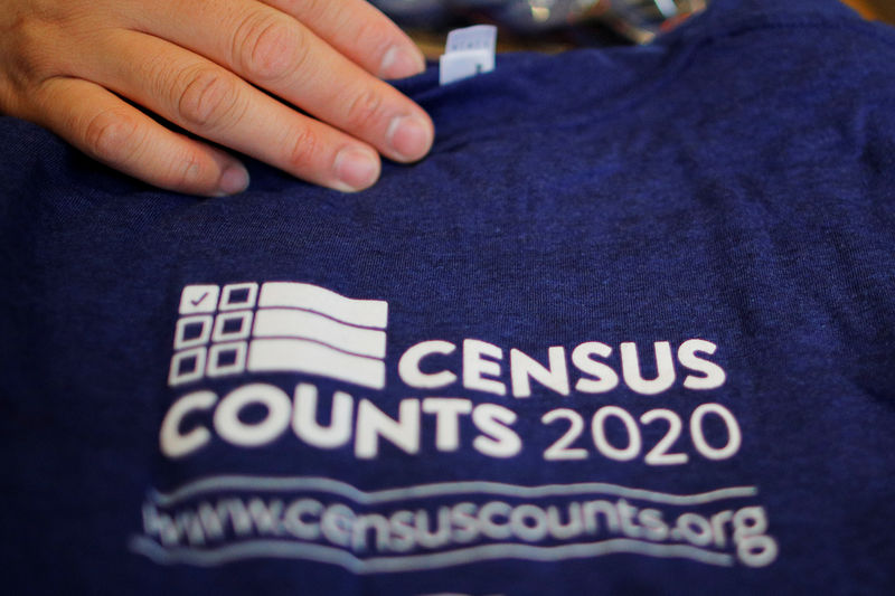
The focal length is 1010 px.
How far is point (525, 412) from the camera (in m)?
0.272
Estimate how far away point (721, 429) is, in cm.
26.7
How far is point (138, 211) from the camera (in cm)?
30.2
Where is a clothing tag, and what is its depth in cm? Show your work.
Position in the image: (468, 53)
Edge pixels: (439, 81), (496, 27)
Span in pixels = sqrt((496 - 439)**2 + (81 - 27)**2) = 79 px
Real span ~ 2.7 cm
Distance from the camera = focal length * real span / span in pixels = 1010 * 2.7 / 79 = 34.5 cm
